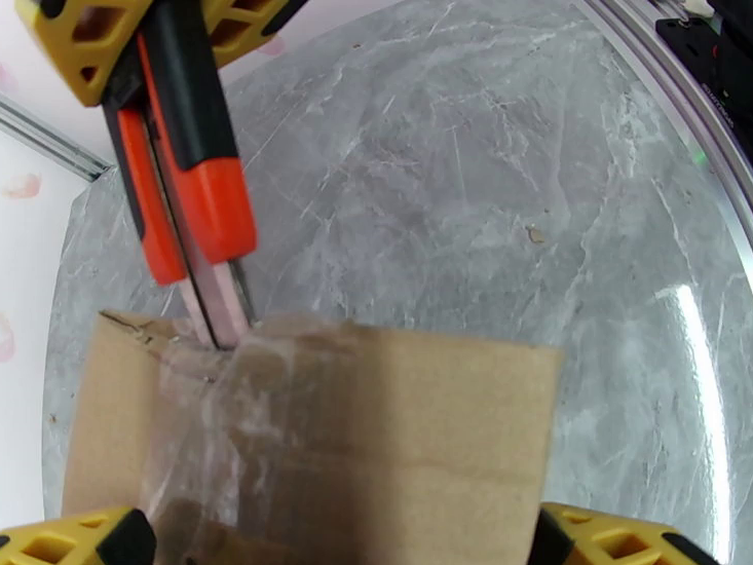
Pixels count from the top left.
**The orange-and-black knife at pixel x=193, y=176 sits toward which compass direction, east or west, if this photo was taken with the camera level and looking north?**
West

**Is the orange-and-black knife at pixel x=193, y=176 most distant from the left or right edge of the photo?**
Right

